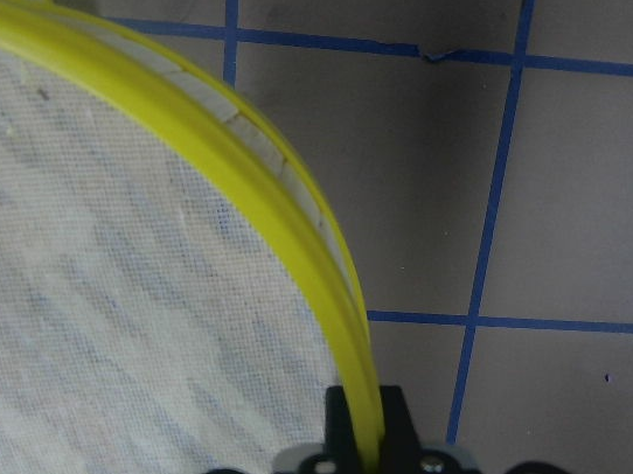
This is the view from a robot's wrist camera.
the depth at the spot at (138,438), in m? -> 0.200 m.
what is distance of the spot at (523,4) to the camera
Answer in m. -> 0.428 m.
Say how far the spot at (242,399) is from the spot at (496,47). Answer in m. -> 0.373 m.
